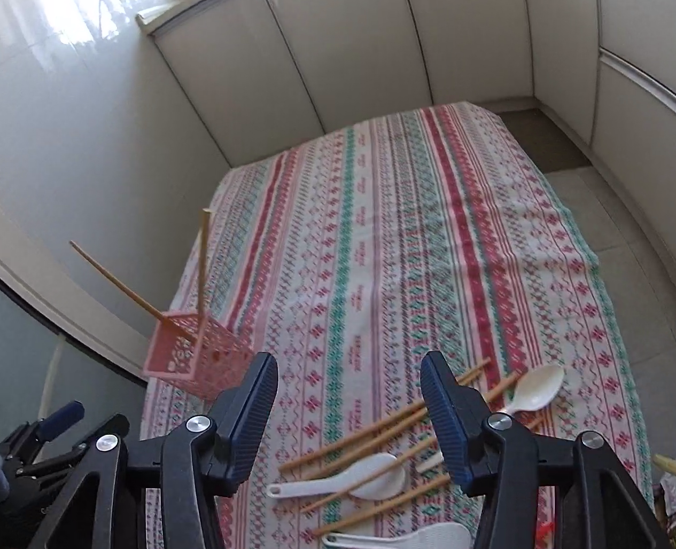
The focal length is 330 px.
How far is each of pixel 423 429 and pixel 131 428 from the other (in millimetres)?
487

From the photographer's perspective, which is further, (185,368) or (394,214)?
(394,214)

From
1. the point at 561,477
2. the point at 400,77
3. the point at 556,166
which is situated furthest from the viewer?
the point at 400,77

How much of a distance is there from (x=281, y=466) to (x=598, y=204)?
0.957 meters

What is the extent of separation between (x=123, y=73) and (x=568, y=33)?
1246mm

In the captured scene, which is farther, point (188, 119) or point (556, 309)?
point (188, 119)

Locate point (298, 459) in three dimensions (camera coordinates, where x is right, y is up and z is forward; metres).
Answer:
(-0.041, -0.186, 0.292)

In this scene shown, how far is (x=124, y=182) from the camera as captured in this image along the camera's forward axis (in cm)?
67.1

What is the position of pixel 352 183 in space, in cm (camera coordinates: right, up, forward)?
(2.4, 14.8, 52.3)

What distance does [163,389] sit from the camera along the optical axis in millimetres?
395

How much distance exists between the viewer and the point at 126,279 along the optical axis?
2.124ft

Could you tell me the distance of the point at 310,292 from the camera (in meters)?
0.421

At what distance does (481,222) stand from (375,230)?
14.5 centimetres

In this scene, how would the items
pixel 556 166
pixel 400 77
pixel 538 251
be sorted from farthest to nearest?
pixel 400 77
pixel 556 166
pixel 538 251

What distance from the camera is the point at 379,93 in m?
0.985

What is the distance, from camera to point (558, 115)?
0.815m

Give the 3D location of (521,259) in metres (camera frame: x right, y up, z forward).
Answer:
(0.208, 0.017, 0.331)

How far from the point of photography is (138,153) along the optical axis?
2.374 feet

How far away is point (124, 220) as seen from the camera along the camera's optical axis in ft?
2.175

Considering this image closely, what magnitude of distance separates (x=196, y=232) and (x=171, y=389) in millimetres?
661

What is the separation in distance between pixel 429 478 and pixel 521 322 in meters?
0.180

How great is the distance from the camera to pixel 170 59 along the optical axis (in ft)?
2.717

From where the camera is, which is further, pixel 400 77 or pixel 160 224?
pixel 400 77
